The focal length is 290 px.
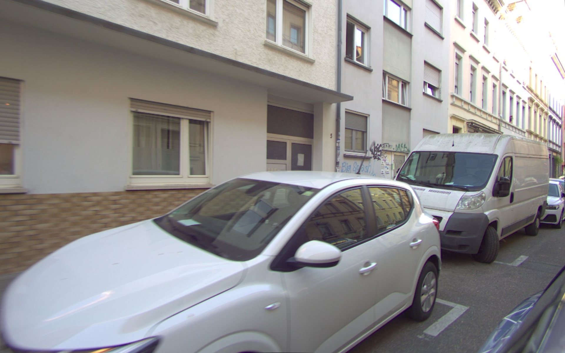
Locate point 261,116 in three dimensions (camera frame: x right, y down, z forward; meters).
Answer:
(-0.38, -1.20, 6.38)

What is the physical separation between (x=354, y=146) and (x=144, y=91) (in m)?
6.03

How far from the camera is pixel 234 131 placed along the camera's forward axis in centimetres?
597

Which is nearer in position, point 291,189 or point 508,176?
point 291,189

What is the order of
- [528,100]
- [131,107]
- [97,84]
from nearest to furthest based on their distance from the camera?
1. [97,84]
2. [131,107]
3. [528,100]

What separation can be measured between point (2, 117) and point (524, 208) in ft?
31.4

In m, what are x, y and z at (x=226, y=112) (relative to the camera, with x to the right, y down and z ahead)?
(-1.04, -1.17, 5.83)

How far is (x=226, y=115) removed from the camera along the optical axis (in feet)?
19.2

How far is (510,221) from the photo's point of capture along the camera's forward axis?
19.1 feet

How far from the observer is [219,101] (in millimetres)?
5738

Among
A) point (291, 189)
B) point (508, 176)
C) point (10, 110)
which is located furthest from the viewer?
point (508, 176)

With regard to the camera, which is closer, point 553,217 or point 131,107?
point 131,107

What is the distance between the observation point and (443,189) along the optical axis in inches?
219

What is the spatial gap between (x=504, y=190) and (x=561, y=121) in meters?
45.0

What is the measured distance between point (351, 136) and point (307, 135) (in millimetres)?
1599

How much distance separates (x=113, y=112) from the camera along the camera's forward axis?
4.55 metres

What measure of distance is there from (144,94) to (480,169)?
6.96m

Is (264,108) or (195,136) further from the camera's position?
(264,108)

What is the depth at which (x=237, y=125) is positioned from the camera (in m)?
6.02

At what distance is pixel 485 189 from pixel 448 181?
62 centimetres

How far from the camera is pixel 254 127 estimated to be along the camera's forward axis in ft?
20.6

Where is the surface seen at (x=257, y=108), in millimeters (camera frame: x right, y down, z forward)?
(-449, -1350, 6346)

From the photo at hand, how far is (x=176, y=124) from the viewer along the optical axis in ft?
18.1
